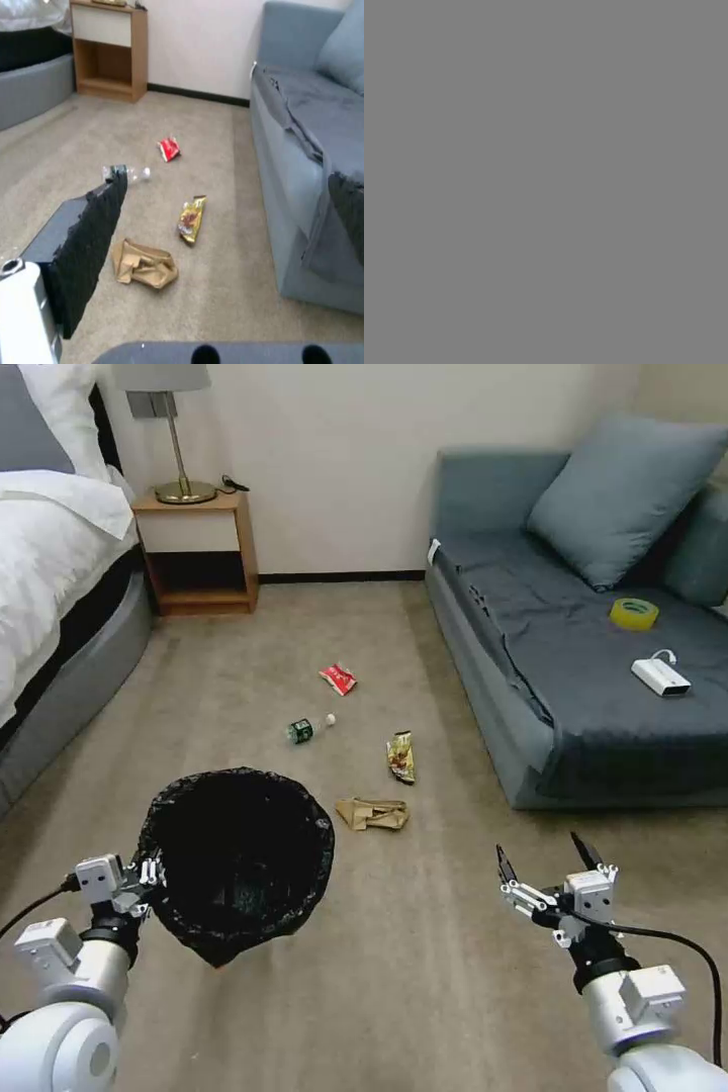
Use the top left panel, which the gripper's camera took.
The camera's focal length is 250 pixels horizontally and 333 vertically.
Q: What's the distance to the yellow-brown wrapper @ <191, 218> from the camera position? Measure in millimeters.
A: Approx. 844 millimeters
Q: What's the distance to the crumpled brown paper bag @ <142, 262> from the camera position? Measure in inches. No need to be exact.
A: Approx. 25 inches
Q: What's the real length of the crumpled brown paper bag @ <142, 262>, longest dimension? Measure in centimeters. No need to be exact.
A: Approx. 18 centimeters
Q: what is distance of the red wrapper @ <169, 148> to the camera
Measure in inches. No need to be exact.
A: Approx. 47 inches
